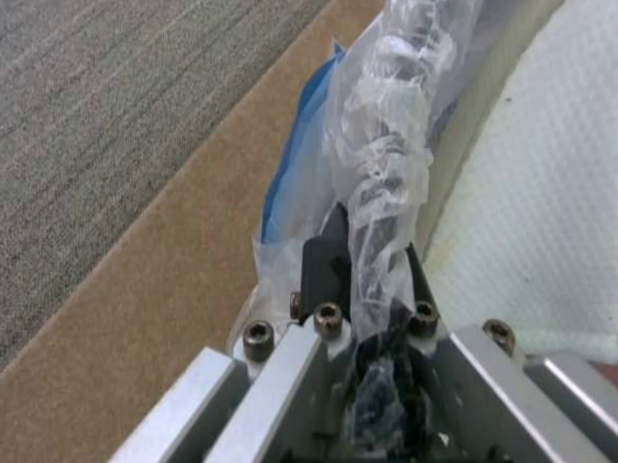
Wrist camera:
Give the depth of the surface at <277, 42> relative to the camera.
Approx. 59.2 cm.

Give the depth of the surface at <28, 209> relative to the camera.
Approx. 43.2 cm.

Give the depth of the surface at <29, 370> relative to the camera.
Approx. 36.6 cm.

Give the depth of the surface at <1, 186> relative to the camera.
Approx. 43.8 cm.

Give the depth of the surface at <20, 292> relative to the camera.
Approx. 39.6 cm.

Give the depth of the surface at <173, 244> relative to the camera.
Approx. 43.4 cm.

